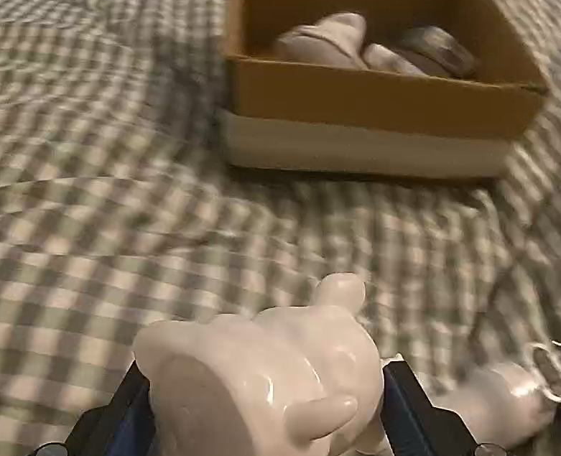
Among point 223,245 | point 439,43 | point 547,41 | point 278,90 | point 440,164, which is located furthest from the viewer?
point 547,41

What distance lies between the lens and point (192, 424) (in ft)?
0.29

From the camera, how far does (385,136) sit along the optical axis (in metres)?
0.28

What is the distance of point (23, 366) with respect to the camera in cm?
12.9

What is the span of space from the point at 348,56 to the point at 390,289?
0.18 meters

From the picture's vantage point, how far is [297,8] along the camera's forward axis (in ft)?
1.26

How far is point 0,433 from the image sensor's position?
0.11m

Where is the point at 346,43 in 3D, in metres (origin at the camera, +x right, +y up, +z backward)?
(0.054, 0.152, -0.339)

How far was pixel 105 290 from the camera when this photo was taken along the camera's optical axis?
0.17 meters

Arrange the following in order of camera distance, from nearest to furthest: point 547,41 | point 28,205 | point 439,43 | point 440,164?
1. point 28,205
2. point 440,164
3. point 439,43
4. point 547,41

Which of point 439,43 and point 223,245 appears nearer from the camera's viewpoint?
point 223,245

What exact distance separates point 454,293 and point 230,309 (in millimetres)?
149

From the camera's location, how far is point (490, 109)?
25.7 cm

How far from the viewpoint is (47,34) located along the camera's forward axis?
0.33m

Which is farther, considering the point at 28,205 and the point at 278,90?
the point at 278,90

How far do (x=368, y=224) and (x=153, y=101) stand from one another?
178 millimetres

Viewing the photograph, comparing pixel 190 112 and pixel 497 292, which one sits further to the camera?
pixel 190 112

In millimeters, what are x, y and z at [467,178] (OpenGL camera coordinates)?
(144, 40, -320)

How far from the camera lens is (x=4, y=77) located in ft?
0.89

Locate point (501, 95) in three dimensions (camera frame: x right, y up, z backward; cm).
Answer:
(14.0, 8.6, -24.8)

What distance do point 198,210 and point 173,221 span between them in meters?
0.02

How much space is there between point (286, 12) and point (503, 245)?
28.2cm

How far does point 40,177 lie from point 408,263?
22.3 cm
